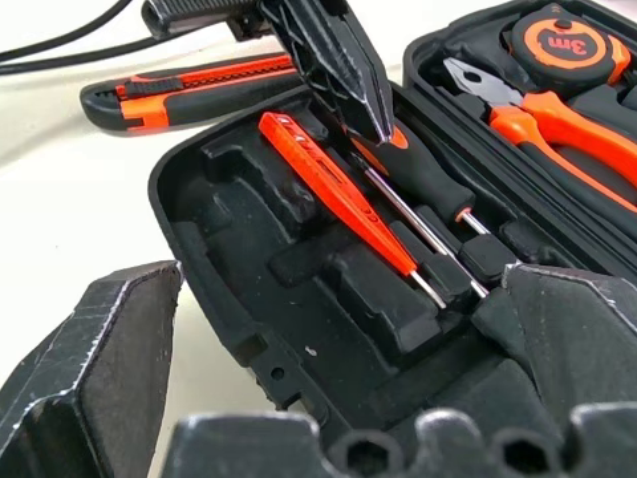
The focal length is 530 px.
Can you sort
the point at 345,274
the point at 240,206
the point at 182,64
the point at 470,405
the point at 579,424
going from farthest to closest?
the point at 182,64 > the point at 240,206 > the point at 345,274 > the point at 470,405 > the point at 579,424

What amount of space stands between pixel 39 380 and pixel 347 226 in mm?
185

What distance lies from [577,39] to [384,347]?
0.215 metres

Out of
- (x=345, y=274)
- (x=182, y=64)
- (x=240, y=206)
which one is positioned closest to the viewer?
(x=345, y=274)

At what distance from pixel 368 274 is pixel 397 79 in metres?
0.148

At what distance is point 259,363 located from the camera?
18.3 centimetres

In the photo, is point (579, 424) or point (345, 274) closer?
point (579, 424)

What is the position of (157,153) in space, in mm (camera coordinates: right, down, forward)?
(-85, -45, 280)

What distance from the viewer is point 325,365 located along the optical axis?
0.666 feet

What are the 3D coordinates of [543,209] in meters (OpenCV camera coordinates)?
(0.096, -0.013, 0.225)

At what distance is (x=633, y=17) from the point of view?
13.37 inches

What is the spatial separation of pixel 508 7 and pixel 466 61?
0.051m

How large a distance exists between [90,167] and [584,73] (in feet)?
0.860

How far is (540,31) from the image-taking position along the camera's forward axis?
0.302 m

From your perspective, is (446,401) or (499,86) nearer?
(446,401)

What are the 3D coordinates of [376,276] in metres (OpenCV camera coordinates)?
(0.023, 0.015, 0.212)

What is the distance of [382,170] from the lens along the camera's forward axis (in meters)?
0.252

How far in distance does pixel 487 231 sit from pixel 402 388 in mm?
79

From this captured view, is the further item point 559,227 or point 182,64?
point 182,64

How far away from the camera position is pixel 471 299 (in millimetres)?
211

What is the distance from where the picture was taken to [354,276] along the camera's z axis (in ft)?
0.695

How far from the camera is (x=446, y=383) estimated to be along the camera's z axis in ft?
0.642

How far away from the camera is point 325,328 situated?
21.4 centimetres
